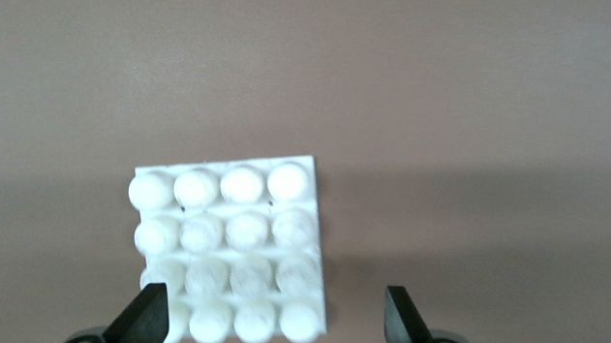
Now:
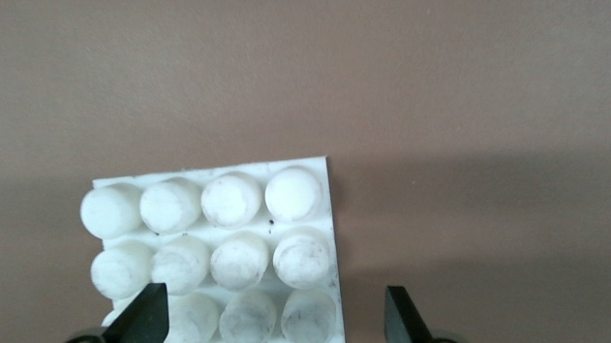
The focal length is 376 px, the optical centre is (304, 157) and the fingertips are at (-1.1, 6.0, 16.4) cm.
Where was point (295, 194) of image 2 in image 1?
[290, 182]
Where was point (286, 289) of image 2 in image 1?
[280, 251]
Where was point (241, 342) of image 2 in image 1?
[246, 290]
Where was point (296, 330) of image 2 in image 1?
[287, 282]
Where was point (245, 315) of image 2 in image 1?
[250, 270]
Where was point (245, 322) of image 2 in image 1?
[249, 275]
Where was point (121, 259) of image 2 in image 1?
[157, 227]
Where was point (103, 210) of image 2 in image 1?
[145, 190]
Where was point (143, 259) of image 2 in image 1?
[174, 228]
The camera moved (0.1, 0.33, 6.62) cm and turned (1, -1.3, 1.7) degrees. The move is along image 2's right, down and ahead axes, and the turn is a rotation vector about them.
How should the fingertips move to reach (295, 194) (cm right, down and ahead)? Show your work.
Same point in image 1: (290, 182)
Lens distortion: small
Corrected for the turn = (290, 182) rotated by (-1, 1.3, -1.7) degrees = (299, 189)
Parallax in y = 189 - 194 = -5 px, too small to triangulate
Depth by eye ≈ 17.7 cm
Right of the camera = (x - centre x) * depth / focal length = (295 - 304) * 17.7 / 376 = -0.4 cm
Down from the camera = (y - centre y) * depth / focal length = (194 - 157) * 17.7 / 376 = 1.7 cm
From the fingertips = (right, down, depth) - fingertips = (-0.4, 1.7, 17.7) - (-1.1, 6.0, 16.4) = (0.7, -4.3, 1.3) cm
If I closed now, would that point be between the fingertips? no
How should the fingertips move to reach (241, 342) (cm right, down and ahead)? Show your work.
Same point in image 1: (246, 290)
Lens distortion: small
Corrected for the turn = (246, 290) rotated by (-1, 1.3, -1.7) degrees = (258, 299)
Parallax in y = 299 - 342 = -43 px
Pixels from centre = 299 - 157 = 142 px
Depth = (focal length * move down - pixels from centre * move ahead) / parallax = (376 * 0.33 - 142 * 6.62) / (-43) = (124.08 - 940.04) / (-43) = -815.96 / (-43) = 19.0 cm
Right of the camera = (x - centre x) * depth / focal length = (241 - 304) * 19.0 / 376 = -3.2 cm
Down from the camera = (y - centre y) * depth / focal length = (342 - 157) * 19.0 / 376 = 9.3 cm
From the fingertips = (right, down, depth) - fingertips = (-3.2, 9.3, 19.0) - (-1.1, 6.0, 16.4) = (-2.1, 3.3, 2.6) cm
If I closed now, would that point be between the fingertips? no
